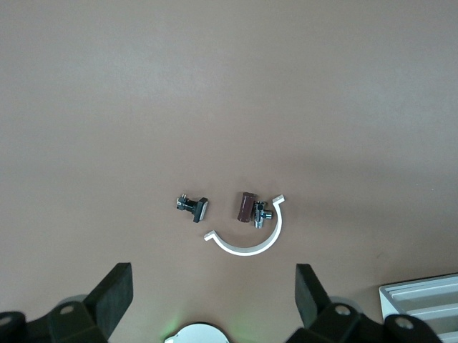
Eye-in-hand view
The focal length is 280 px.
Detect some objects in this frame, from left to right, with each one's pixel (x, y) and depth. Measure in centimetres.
black metal connector: [198, 209]; 59.7 cm
brown plastic block: [248, 199]; 59.3 cm
white curved plastic strip: [252, 251]; 62.5 cm

